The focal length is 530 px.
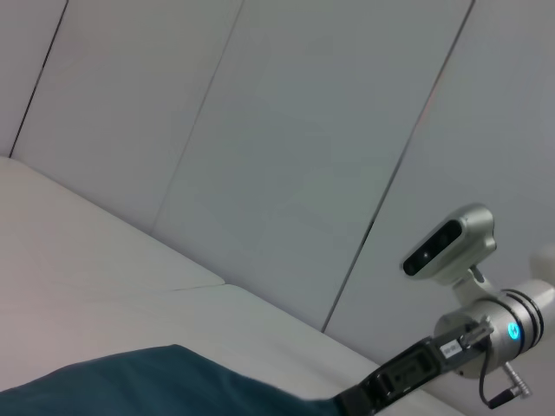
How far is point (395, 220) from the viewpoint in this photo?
0.84 meters

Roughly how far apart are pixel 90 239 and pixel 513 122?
2.166 feet

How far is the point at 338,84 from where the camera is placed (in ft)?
2.89

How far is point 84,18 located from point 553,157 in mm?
913

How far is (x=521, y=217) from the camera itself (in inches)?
30.12

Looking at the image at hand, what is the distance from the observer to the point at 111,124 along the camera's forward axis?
1062mm

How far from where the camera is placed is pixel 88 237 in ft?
2.76

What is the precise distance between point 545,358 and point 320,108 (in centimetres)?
50.5

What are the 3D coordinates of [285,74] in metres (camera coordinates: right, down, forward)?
(0.024, -0.239, 0.920)

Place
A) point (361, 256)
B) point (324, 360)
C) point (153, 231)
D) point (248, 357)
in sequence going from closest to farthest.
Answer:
1. point (248, 357)
2. point (324, 360)
3. point (361, 256)
4. point (153, 231)

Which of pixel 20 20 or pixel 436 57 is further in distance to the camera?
pixel 20 20

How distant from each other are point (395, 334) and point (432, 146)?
298mm

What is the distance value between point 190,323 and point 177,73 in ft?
1.76

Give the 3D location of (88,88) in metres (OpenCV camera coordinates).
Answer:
(-0.375, -0.251, 1.087)

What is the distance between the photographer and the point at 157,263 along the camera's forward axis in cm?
86.0

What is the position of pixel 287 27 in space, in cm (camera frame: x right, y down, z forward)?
(2.7, -32.0, 92.1)

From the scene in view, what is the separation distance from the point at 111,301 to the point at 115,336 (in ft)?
0.30

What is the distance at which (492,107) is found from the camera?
782mm

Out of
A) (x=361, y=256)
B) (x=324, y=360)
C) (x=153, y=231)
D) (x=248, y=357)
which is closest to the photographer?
(x=248, y=357)

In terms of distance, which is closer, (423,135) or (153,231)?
(423,135)

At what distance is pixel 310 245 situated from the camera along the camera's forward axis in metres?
0.89

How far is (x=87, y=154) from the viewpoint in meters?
1.08

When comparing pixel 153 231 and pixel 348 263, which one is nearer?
pixel 348 263
